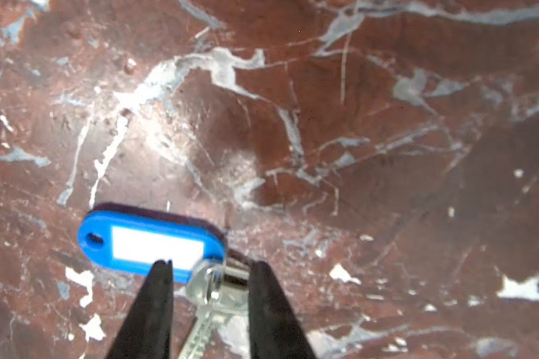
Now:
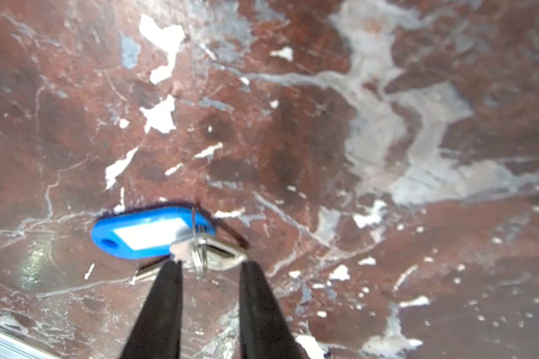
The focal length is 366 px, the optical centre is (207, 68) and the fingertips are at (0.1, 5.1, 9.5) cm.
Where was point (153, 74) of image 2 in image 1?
[82, 301]
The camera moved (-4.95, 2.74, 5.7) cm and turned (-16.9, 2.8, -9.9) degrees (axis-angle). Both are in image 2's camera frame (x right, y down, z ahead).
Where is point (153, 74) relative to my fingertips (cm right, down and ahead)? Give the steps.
Same point in image 1: (82, 301)
Lens distortion: small
Without the rotation = (82, 301) rotated by (16.9, -2.8, 9.9) degrees = (52, 151)
Parallax in x = 52 − 153 = -101 px
Pixels from centre = 52 − 207 = -155 px
Depth = (focal length × move right − pixels from centre × move ahead) / parallax = (366 × (-4.95) − (-155) × 5.7) / (-101) = (-1811.7 − (-883.5)) / (-101) = -928.2 / (-101) = 9.2 cm
Right of the camera = (x − centre x) × depth / focal length = (153 − 207) × 9.2 / 366 = -1.4 cm
Down from the camera = (y − centre y) × depth / focal length = (74 − 68) × 9.2 / 366 = 0.2 cm
From the fingertips = (right, down, depth) − fingertips = (-1.4, 0.2, 9.2) − (0.1, 5.1, 9.5) = (-1.5, -4.9, -0.3) cm
Between the fingers? no
